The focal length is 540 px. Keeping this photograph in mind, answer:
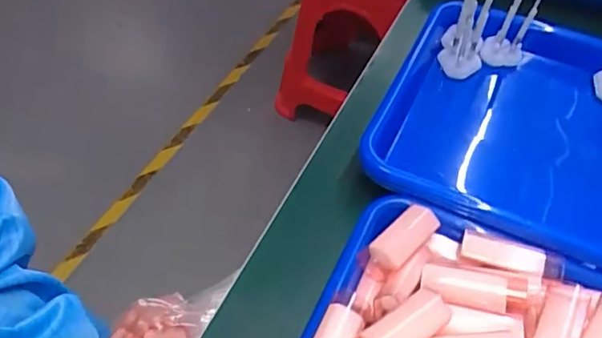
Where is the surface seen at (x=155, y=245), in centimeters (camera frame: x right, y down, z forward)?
(-42.7, 22.1, 157.4)

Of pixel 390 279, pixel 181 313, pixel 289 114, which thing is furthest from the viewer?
pixel 289 114

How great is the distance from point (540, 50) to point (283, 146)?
1.021 meters

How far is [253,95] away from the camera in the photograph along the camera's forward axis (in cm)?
146.9

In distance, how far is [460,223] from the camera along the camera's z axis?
0.378 meters

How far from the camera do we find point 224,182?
1542 millimetres

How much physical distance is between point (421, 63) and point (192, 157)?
1.121 metres

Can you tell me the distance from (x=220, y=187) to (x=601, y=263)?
125.9cm

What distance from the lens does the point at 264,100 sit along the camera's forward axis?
1466 millimetres

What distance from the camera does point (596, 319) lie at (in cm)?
31.8

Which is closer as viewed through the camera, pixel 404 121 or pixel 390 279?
pixel 390 279

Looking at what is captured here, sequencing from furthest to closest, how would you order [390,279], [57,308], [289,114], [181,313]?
[289,114]
[181,313]
[390,279]
[57,308]

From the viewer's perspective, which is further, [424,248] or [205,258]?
[205,258]

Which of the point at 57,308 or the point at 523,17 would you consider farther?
the point at 523,17

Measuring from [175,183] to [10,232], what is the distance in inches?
49.52

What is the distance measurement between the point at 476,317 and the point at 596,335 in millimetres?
63

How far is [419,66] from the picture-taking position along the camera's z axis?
0.489 meters

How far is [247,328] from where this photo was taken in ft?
1.176

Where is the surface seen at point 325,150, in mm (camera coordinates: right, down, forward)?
(20, -17, 458)

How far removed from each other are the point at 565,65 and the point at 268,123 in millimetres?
1030

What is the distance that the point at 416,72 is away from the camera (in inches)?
19.07

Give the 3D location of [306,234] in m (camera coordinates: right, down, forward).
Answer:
(0.004, 0.049, 0.416)

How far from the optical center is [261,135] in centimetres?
149.4
